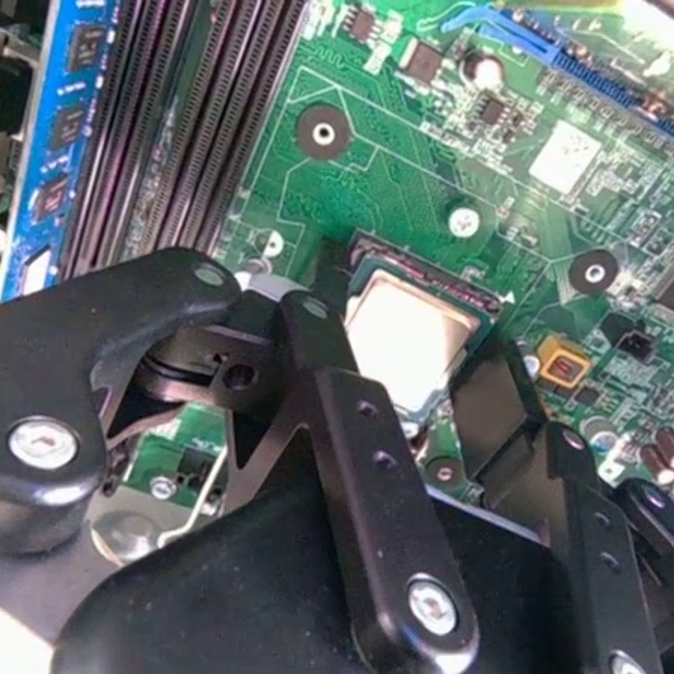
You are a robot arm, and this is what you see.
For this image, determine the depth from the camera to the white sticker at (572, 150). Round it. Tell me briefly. Maybe 5 inches.
